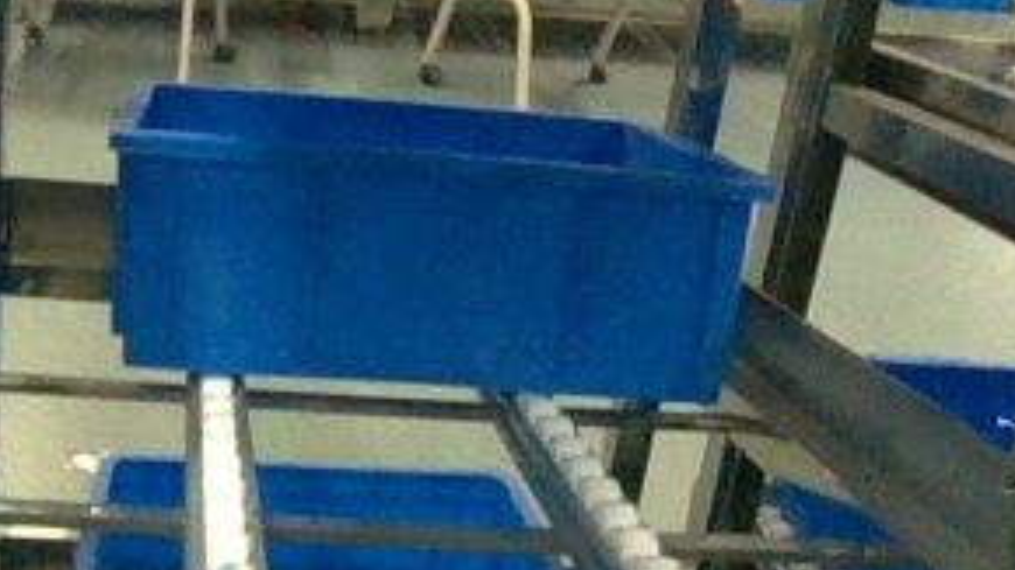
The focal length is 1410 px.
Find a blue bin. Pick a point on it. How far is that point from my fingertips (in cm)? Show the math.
Where the fingertips would meet: at (430, 428), depth ≈ 10.1 cm
Blue bin: at (337, 236), depth ≈ 99.2 cm
Forward = object depth - fingertip depth = 99.2 - 10.1 = 89.1 cm
Right of the fingertips ≈ 1.4 cm
Down from the fingertips ≈ 6.6 cm
Distance = sqrt(forward^2 + right^2 + down^2) = sqrt(89.1^2 + 1.4^2 + 6.6^2) = 89.4 cm
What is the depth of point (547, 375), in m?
1.02
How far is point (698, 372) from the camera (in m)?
1.03
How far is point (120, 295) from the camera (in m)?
1.00
